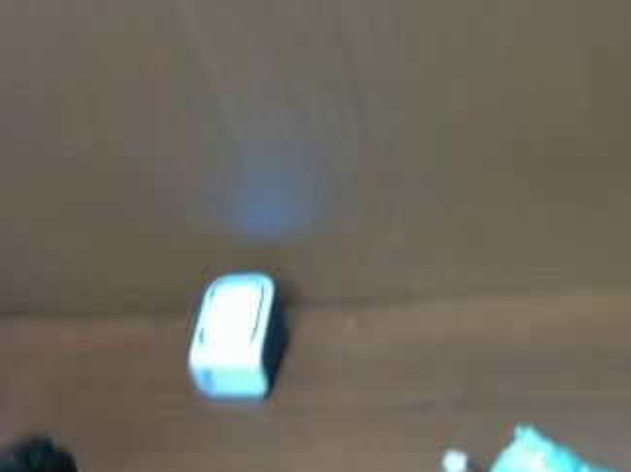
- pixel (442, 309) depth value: 78.6 centimetres
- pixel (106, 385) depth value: 86.8 centimetres
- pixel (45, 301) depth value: 100.5 centimetres
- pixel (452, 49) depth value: 59.3 centimetres
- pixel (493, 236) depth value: 72.5 centimetres
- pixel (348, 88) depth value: 64.7 centimetres
